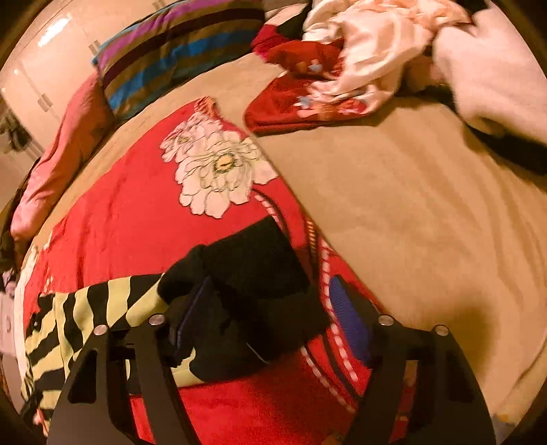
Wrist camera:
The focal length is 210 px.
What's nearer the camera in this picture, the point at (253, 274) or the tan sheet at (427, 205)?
the point at (253, 274)
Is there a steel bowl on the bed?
No, there is no steel bowl in view.
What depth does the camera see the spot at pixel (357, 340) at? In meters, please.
0.069 metres
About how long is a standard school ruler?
About 30 centimetres
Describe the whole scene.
Several pieces of cloth and clothing lie spread over a tan surface that looks like a bed. A red fabric with a pale floral print is in the middle, with a black and yellowish striped item lying on it, and more bunched-up cloth is near the top. The dark jaws of a gripper reach in from the bottom edge.
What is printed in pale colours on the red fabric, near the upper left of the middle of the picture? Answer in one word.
Flower
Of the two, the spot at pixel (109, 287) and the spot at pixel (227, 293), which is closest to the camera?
the spot at pixel (227, 293)
